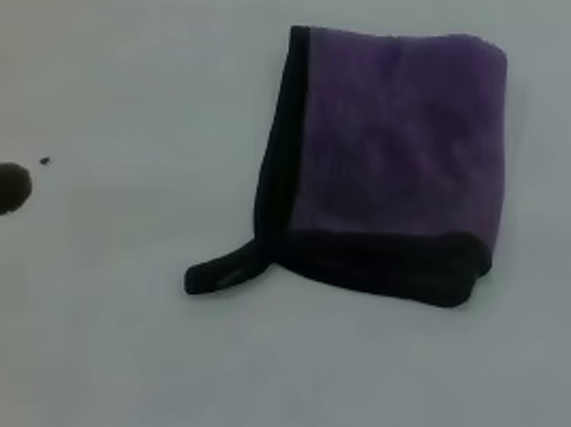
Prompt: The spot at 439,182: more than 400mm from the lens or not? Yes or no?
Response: Yes.

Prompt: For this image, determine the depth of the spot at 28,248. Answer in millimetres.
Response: Approximately 563mm.

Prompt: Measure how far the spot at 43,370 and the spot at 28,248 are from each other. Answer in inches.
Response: Approximately 2.3in.

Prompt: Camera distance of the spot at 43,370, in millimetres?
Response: Approximately 531mm.

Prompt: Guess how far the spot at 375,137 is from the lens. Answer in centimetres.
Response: Approximately 55.8cm.

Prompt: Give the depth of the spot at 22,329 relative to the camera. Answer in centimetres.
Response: Approximately 54.2cm.

